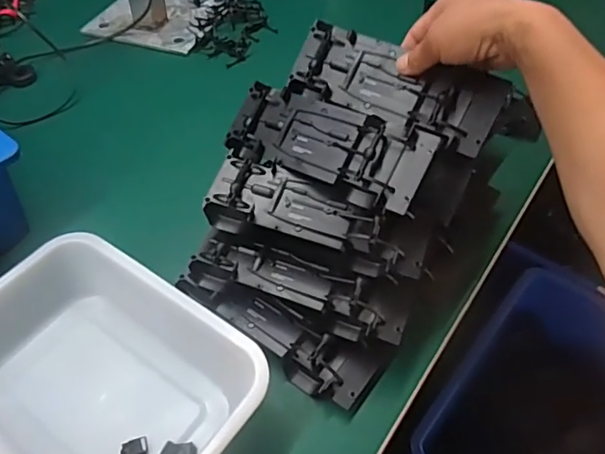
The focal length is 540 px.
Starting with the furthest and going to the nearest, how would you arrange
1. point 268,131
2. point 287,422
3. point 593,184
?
point 268,131 > point 287,422 > point 593,184

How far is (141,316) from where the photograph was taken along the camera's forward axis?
47.9 centimetres

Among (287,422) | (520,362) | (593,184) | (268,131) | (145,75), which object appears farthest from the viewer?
(520,362)

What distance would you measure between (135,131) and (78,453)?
1.477 feet

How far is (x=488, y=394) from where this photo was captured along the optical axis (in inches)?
42.06

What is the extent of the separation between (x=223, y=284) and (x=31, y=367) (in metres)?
0.180

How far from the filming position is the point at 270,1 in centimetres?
94.5

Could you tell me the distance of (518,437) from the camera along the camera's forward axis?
102.2cm

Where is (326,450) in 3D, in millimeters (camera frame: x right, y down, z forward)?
(18, 174, 426)

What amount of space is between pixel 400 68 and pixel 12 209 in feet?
1.371

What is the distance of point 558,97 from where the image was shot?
37.2 centimetres

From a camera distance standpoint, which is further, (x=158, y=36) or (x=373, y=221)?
(x=158, y=36)

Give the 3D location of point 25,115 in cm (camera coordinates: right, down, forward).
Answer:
(-37.8, -15.2, 69.9)

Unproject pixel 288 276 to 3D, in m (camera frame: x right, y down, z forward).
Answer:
(-0.014, 0.043, 0.473)

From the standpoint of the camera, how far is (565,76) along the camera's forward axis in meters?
0.367

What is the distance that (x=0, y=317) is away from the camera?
44.4 centimetres

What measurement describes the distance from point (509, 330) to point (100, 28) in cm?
90.7

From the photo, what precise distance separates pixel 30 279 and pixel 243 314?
0.192 meters

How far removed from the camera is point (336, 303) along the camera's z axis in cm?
46.6

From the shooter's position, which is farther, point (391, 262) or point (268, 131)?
point (268, 131)

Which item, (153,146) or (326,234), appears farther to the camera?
(153,146)

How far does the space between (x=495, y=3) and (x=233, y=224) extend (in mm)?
274

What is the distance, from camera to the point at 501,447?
1.043 m
